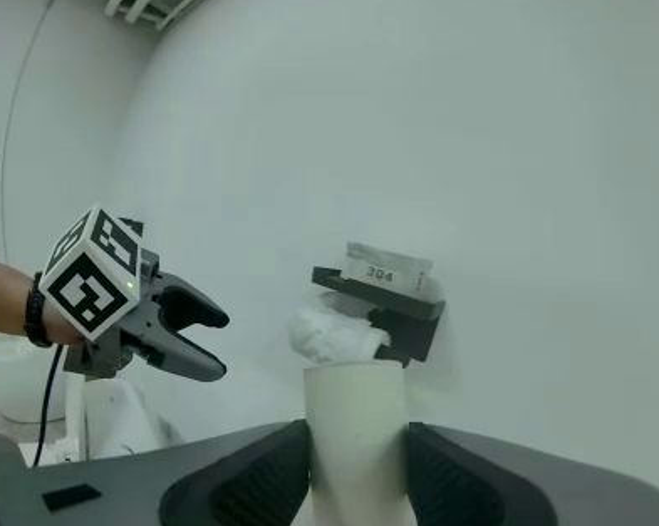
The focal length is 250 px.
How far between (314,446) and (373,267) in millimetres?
253

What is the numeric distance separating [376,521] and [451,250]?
0.321 metres

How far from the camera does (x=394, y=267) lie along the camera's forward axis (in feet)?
1.003

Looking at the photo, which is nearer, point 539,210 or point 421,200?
point 539,210

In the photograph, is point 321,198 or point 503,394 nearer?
point 503,394

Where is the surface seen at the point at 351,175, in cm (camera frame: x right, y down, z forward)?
(3.5, -15.1, 42.6)

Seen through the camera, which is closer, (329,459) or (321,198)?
(329,459)

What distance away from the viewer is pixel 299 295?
462 mm

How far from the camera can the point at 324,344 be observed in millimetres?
302

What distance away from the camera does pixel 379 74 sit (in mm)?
419

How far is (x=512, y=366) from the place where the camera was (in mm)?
262

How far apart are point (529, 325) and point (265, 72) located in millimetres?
804

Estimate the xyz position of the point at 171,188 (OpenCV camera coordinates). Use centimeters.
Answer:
(-54.9, -26.9, 82.3)

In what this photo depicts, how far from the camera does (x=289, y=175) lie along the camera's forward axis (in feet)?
1.660

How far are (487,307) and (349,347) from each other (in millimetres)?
190

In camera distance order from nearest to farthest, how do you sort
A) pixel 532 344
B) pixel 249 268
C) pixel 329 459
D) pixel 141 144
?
pixel 329 459, pixel 532 344, pixel 249 268, pixel 141 144

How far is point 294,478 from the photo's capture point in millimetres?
82

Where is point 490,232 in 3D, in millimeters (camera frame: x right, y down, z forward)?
(212, -47, 300)

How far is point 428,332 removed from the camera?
0.328m

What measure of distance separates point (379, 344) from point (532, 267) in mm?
222

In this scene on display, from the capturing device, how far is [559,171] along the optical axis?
25.4 centimetres

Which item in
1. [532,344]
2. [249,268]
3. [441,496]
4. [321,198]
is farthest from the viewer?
[249,268]

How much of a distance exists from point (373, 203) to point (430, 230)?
0.337 feet
